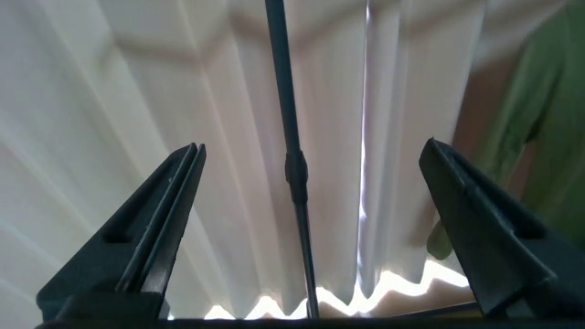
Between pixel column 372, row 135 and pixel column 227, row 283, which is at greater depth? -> pixel column 227, row 283
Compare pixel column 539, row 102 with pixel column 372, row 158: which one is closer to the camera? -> pixel column 539, row 102
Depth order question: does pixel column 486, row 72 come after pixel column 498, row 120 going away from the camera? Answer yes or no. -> Yes
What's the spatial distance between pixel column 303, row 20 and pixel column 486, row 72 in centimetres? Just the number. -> 37.5
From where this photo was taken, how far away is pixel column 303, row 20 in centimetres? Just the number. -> 48.2
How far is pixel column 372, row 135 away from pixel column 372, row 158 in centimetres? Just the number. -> 6.0
